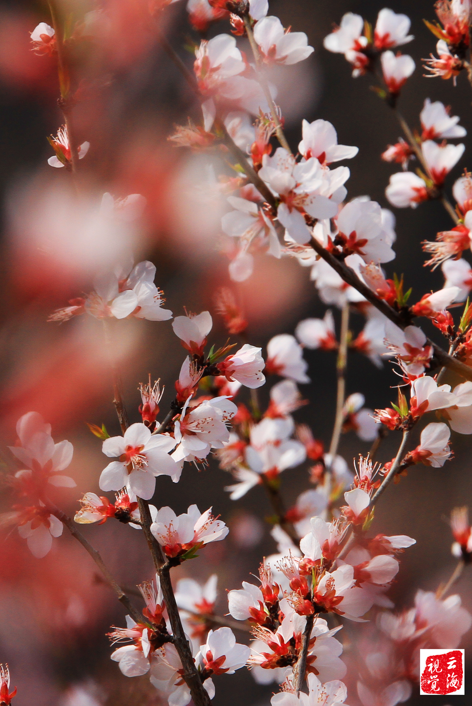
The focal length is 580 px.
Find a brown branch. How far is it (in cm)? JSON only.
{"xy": [97, 561], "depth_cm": 16.0}
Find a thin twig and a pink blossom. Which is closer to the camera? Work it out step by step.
Thin twig: at (265, 84), depth ~ 18.6 cm
Pink blossom: at (297, 191), depth ~ 16.3 cm
Comparison: 16.3 < 18.6
Closer to the camera: pink blossom
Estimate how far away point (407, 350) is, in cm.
17.6
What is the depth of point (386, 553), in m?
0.167
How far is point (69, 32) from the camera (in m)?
0.162
